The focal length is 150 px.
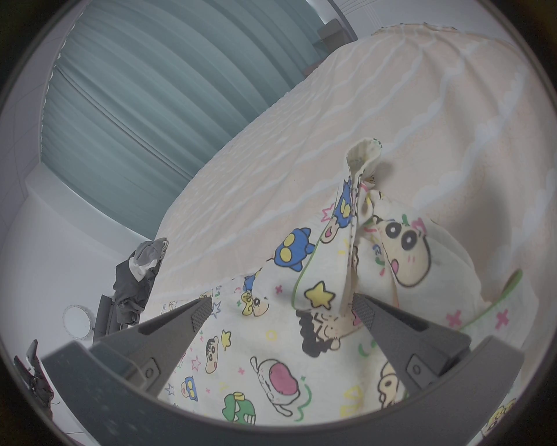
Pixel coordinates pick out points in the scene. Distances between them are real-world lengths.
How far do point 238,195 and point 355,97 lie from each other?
0.306 m

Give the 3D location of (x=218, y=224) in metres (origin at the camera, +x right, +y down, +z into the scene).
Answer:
(-0.131, 0.004, 0.317)

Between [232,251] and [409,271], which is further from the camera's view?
[232,251]

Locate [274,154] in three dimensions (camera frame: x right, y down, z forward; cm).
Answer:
(-0.8, -15.4, 31.8)

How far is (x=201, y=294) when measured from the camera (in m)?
0.227

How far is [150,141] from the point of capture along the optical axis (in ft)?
3.299

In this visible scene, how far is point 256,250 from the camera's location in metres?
0.196

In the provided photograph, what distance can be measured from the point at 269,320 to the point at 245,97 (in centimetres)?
132.4

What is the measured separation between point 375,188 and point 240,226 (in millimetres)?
206

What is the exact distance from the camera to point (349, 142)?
0.584 feet

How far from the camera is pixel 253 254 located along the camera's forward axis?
0.195 metres

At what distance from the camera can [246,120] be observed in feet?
3.470

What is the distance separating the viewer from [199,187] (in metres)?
0.699

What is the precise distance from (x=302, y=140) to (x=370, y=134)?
0.142m

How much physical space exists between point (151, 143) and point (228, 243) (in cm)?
153.4

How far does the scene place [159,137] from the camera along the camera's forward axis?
3.299ft

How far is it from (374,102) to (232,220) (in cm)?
32.0

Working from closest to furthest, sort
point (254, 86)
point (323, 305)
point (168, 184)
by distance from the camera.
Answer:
point (323, 305), point (254, 86), point (168, 184)

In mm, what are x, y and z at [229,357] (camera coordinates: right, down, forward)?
(-54, 147, 127)

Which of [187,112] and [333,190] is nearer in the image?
[333,190]

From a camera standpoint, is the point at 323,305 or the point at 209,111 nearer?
the point at 323,305

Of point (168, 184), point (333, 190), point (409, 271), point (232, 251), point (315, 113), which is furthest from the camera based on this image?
point (168, 184)

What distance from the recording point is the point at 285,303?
0.122 metres
